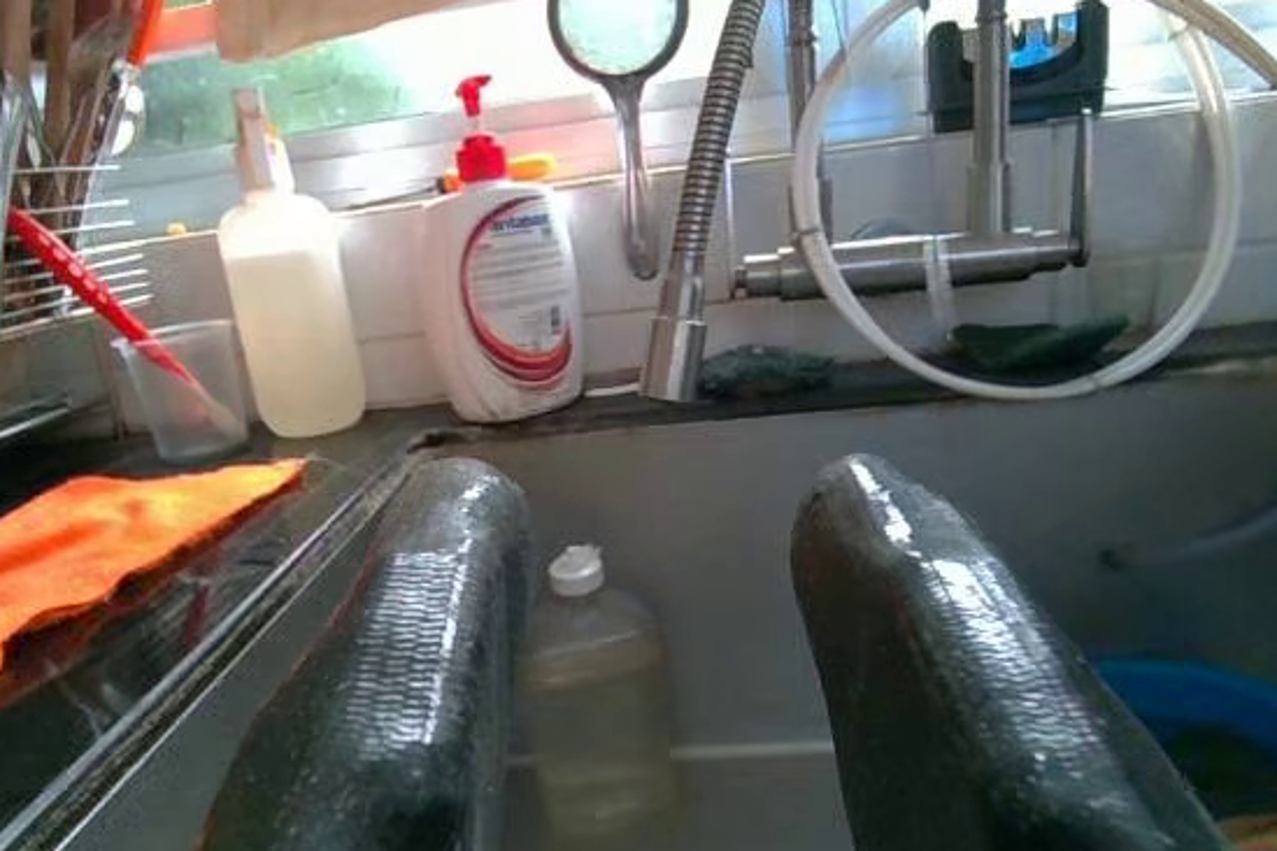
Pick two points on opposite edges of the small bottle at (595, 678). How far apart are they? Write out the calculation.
True size ≈ 16.7 cm
Endpoints: (584, 546), (608, 833)
Apparent size = √((608 − 584)² + (833 − 546)²) = 288 px
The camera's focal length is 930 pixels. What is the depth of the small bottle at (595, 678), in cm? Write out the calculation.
Depth = focal length × true size / apparent size = 930 × 16.7 / 288 = 53.9 cm
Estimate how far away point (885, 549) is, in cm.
7.9
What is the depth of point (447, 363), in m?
0.538
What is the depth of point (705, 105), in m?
0.365
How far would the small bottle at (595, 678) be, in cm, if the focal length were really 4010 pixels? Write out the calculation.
Depth = focal length × true size / apparent size = 4010 × 16.7 / 288 = 232.5 cm
